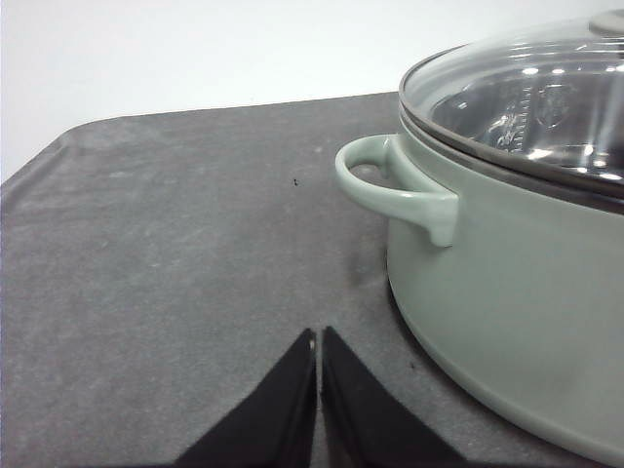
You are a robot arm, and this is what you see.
At what distance from the camera does the point at <121, 90> appear? (in cm) Reply in plain English. Answer: The photo places the point at <121, 90> at a depth of 69.1 centimetres.
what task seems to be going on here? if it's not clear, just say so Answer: not clear, nothing is being held or moved
What's the camera's distance to the steamer at <507, 293>? (in cm) Reply in plain English. Answer: The camera is separated from the steamer at <507, 293> by 17.1 centimetres.
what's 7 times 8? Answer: 7 times 8 is 56.
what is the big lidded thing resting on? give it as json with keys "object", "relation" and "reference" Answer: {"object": "pale green pot", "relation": "on", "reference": "dark grey surface"}
How much distance separates the camera from the dark grey table mat at <176, 245>? (in cm) Reply in plain English. Answer: The dark grey table mat at <176, 245> has a depth from the camera of 39.2 centimetres.
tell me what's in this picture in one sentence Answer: a pale green pot with a clear glass lid sits at the right on a dark grey surface, with a pale background behind and the dark tip of a gripper at the bottom.
Which has the larger depth value, the point at <411, 194> or the point at <9, 270>? Reply in plain English. Answer: Of the point at <411, 194> and the point at <9, 270>, the camera is farther from the point at <9, 270>.
